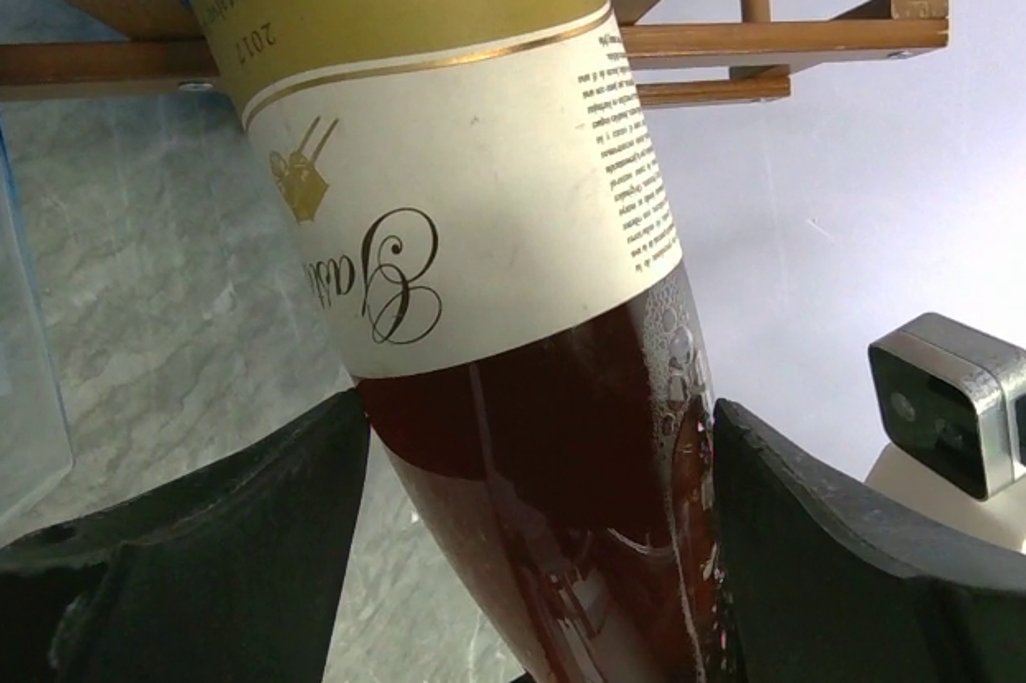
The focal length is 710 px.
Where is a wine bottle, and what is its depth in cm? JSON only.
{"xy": [427, 78], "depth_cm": 10.6}
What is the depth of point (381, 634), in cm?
34.0
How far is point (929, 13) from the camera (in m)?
0.217
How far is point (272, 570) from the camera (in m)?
0.098
